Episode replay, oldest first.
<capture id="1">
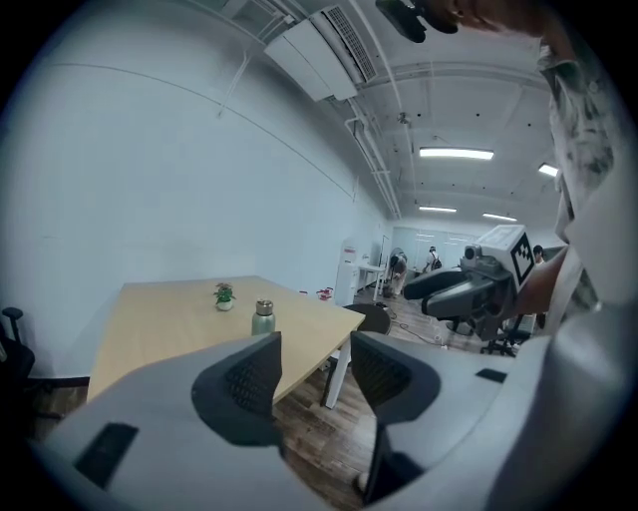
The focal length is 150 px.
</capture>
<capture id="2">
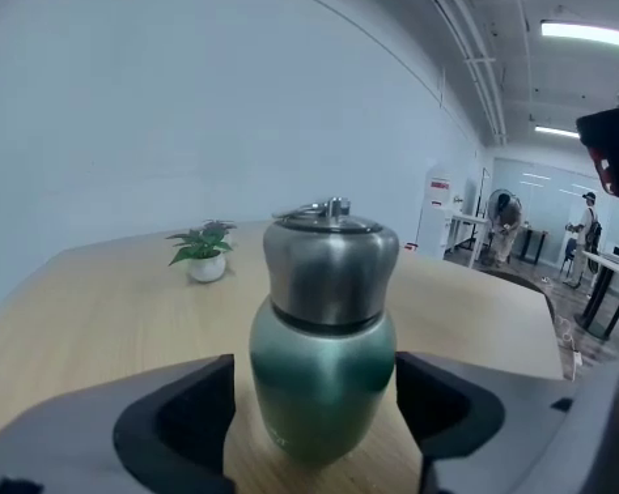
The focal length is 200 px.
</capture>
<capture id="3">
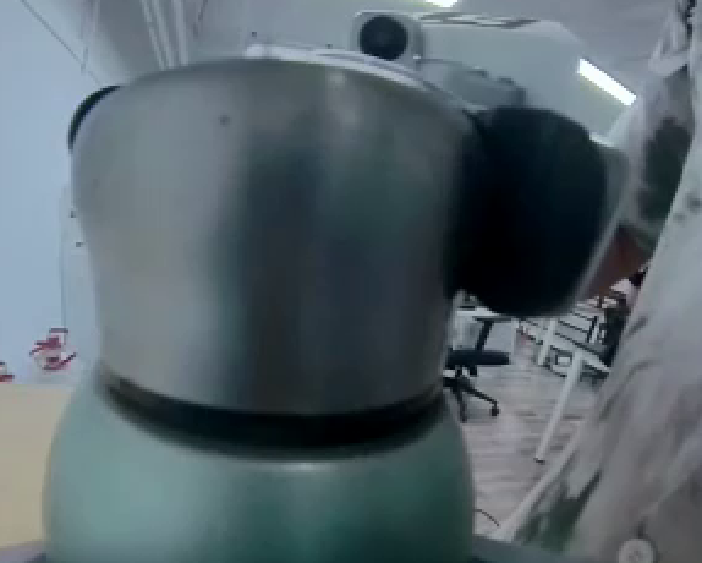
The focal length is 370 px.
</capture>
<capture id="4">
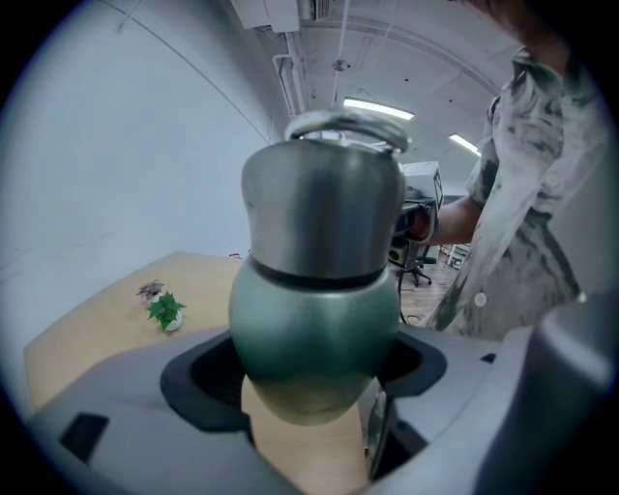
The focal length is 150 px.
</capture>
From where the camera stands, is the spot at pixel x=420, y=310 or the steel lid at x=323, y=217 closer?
the steel lid at x=323, y=217
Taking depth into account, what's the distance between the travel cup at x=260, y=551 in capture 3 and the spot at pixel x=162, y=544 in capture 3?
29 mm
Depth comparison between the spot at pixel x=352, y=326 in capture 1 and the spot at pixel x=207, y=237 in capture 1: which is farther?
the spot at pixel x=207, y=237 in capture 1
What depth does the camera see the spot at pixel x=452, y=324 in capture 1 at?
2279 mm
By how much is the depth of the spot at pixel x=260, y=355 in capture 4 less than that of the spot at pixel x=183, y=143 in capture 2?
626 mm
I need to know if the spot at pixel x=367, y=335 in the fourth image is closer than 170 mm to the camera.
yes
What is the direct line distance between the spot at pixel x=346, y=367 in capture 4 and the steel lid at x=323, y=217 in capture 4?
107 mm
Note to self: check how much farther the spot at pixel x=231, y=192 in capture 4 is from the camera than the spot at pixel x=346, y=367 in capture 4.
1477 mm
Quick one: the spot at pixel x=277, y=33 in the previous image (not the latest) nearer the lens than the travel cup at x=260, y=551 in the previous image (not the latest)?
no
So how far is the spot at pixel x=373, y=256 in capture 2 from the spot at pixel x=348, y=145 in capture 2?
1401 mm
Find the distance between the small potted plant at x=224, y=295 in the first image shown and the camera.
602 mm
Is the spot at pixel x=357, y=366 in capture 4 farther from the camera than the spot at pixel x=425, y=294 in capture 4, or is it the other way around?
the spot at pixel x=425, y=294 in capture 4
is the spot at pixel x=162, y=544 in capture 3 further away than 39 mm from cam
yes
